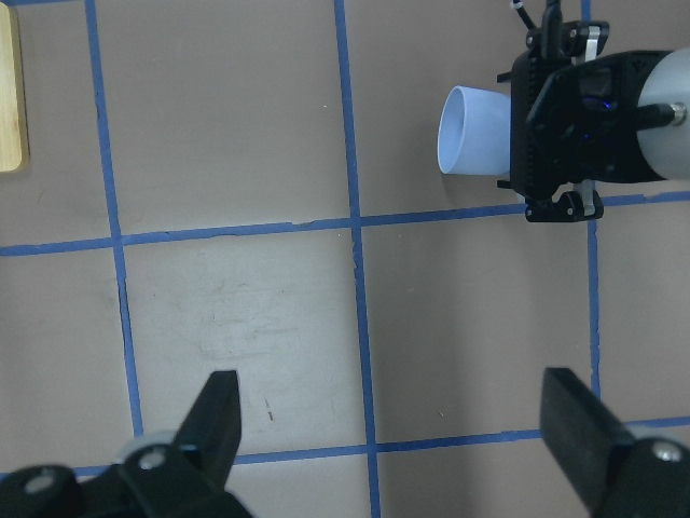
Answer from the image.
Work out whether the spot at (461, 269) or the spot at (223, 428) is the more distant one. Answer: the spot at (461, 269)
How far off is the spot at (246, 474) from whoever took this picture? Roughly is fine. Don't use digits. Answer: five hundred thirty millimetres
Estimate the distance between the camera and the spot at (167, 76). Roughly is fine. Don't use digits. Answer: four hundred eighty-seven millimetres
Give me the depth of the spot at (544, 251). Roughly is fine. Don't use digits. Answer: five hundred twelve millimetres
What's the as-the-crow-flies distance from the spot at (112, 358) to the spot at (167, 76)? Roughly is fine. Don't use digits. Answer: two hundred eighty-eight millimetres
